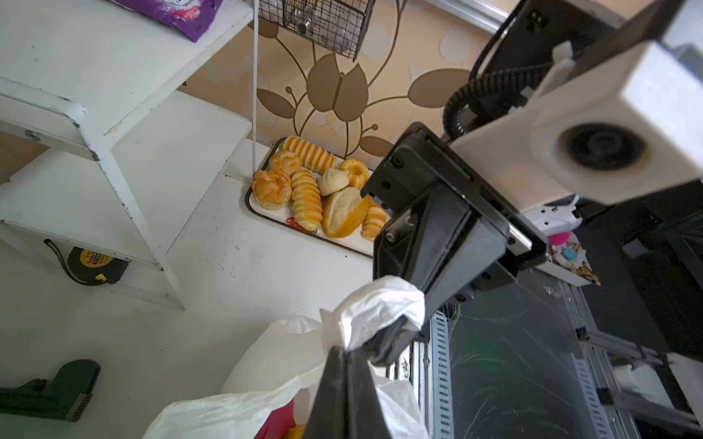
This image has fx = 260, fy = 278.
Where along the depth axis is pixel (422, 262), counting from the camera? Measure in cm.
11.5 cm
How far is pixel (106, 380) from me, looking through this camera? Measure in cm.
34.8 cm
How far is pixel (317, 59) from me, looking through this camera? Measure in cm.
56.6 cm
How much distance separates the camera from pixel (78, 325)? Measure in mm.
367 mm
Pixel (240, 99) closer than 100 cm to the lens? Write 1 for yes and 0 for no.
1
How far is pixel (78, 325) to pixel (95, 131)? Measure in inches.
14.5 in
